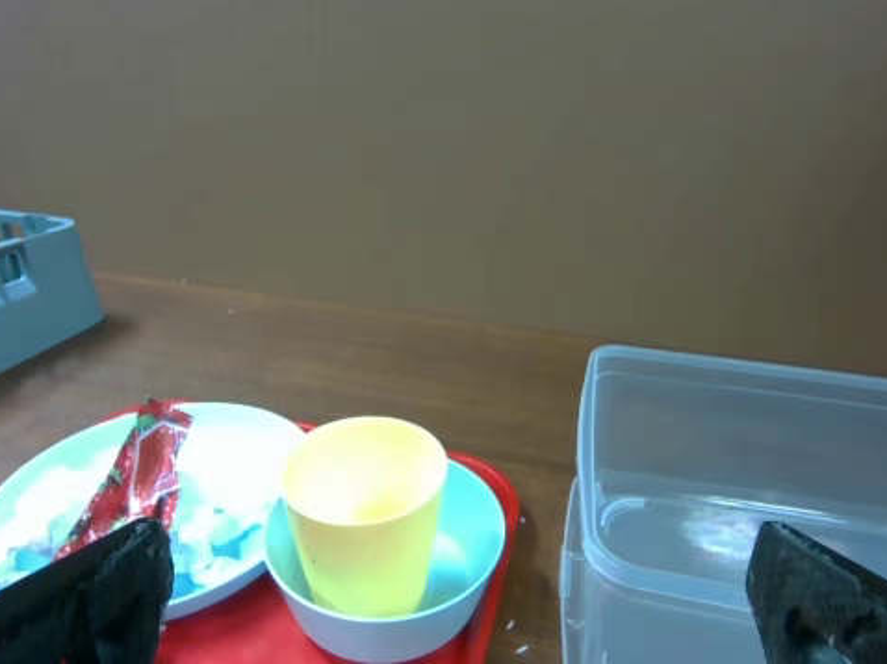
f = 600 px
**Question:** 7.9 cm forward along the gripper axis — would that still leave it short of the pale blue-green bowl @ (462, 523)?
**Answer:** yep

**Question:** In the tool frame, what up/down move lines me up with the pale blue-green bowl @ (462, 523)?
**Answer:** down 16.9 cm

